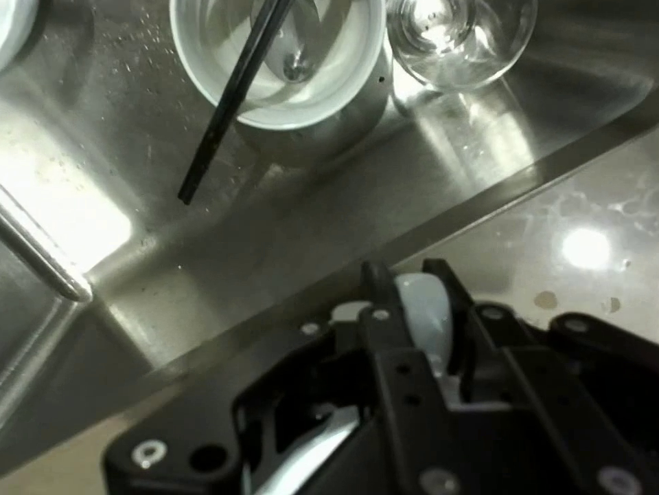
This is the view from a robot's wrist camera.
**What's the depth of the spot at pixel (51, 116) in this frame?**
13.8 inches

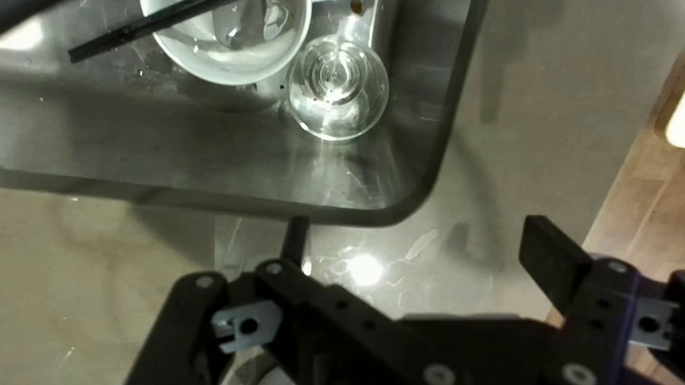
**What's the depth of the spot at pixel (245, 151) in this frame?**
11.8 inches

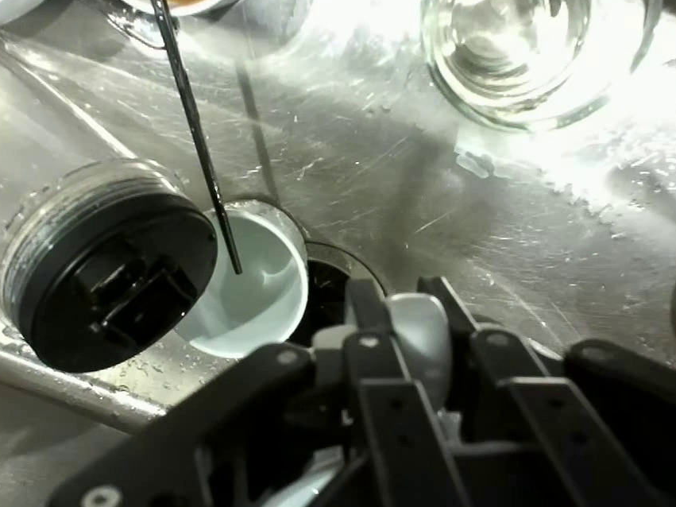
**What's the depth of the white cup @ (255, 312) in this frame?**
14.6 inches

